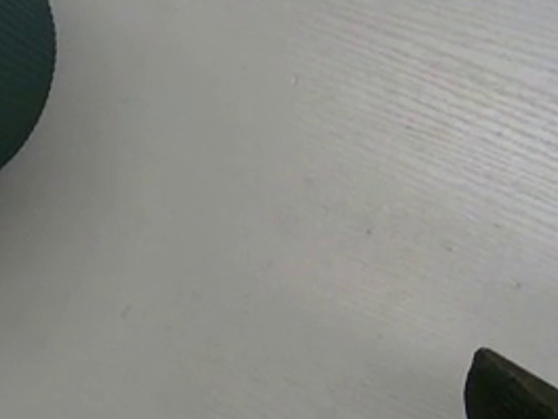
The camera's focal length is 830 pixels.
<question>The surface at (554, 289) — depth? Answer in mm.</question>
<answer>Close to 387 millimetres.</answer>
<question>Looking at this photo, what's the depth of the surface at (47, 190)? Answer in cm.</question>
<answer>The surface at (47, 190) sits about 47 centimetres away.</answer>
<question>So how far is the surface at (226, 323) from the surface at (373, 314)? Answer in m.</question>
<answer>About 0.08 metres apart.</answer>
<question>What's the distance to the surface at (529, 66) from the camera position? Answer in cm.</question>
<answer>It's 41 centimetres away.</answer>
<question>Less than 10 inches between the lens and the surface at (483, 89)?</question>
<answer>No</answer>
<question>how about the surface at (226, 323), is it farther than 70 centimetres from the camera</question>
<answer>No</answer>
